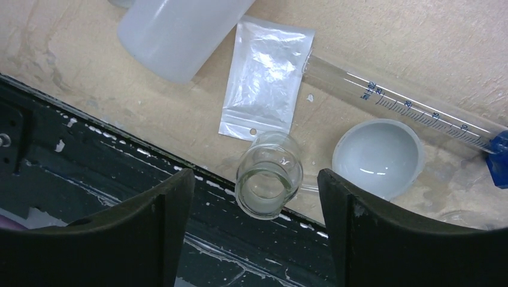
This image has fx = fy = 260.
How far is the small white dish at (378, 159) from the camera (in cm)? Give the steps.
True span ~ 6.2 cm
Edges: (346, 133), (416, 177)
Span in pixels = sqrt((416 - 346)**2 + (177 - 133)**2) = 83 px
Depth = focal length * true span / span in pixels = 260 * 6.2 / 83 = 19.4 cm
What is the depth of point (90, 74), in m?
0.230
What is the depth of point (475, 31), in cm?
18.4
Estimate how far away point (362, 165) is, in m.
0.204
